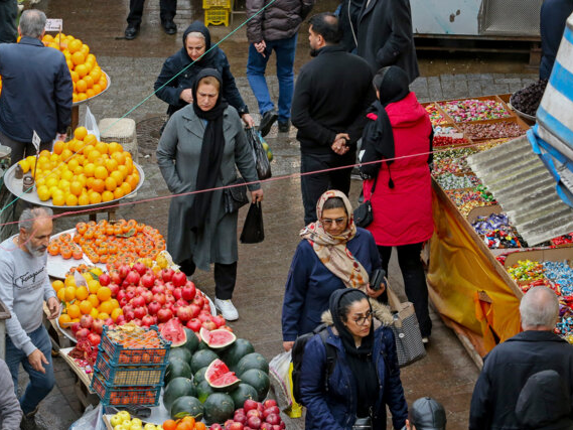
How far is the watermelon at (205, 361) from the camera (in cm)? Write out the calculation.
Edges: (191, 371), (215, 352)
True span: about 20.0 cm
Apparent span = sqrt((215 - 191)^2 + (371 - 352)^2) = 31 px
Focal length: about 1860 px
Distance from the camera = focal length * true span / apparent span = 1860 * 20.0 / 31 = 1200.0 cm
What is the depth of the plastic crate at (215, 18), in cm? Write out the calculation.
Edges: (204, 17), (230, 17)
True span: about 37.2 cm
Apparent span = 230 - 204 = 26 px
Distance from the camera = focal length * true span / apparent span = 1860 * 37.2 / 26 = 2661.2 cm
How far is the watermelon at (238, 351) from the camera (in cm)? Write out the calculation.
Edges: (225, 363), (250, 342)
True span: about 22.5 cm
Apparent span = sqrt((250 - 225)^2 + (363 - 342)^2) = 33 px
Distance from the camera = focal length * true span / apparent span = 1860 * 22.5 / 33 = 1268.2 cm
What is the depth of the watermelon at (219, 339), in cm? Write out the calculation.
Edges: (199, 338), (236, 337)
True span: about 25.6 cm
Apparent span = sqrt((236 - 199)^2 + (338 - 337)^2) = 37 px
Distance from the camera = focal length * true span / apparent span = 1860 * 25.6 / 37 = 1286.9 cm
